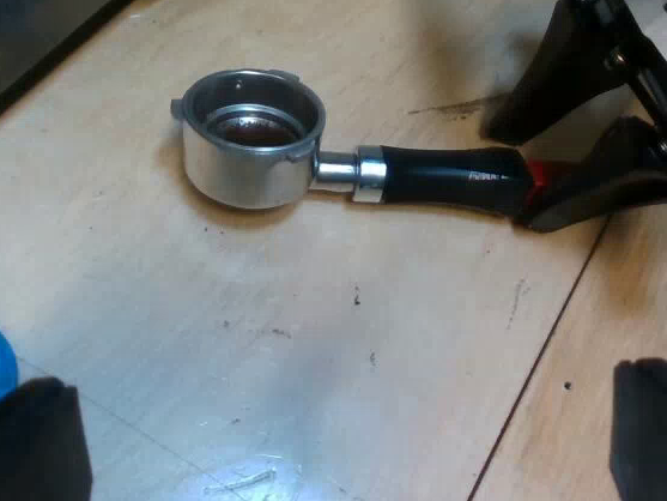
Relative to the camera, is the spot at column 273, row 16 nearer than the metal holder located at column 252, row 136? No
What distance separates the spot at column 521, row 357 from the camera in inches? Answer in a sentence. By my estimate, the spot at column 521, row 357 is 12.7 inches from the camera.
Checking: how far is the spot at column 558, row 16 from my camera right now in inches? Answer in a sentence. Measured from the camera, the spot at column 558, row 16 is 13.0 inches away.
